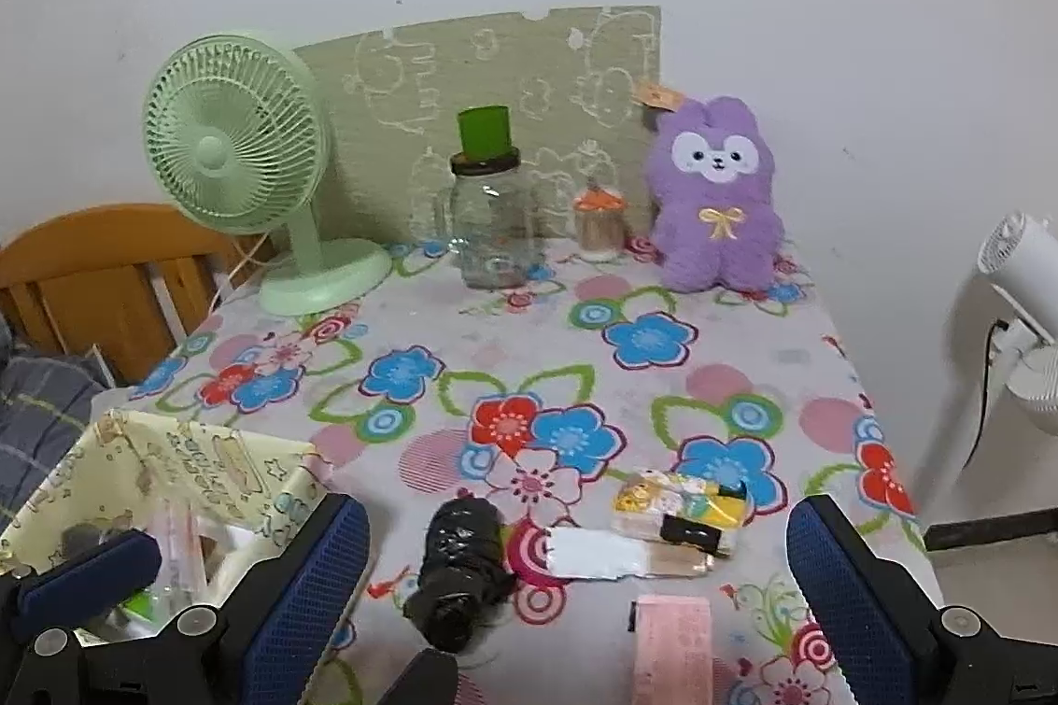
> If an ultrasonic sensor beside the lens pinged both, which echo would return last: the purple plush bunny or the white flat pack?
The purple plush bunny
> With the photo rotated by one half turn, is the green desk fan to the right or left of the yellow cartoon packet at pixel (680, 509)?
Right
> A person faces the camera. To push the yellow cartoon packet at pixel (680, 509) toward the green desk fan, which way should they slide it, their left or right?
Right
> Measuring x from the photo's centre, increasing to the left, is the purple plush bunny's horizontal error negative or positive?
Negative
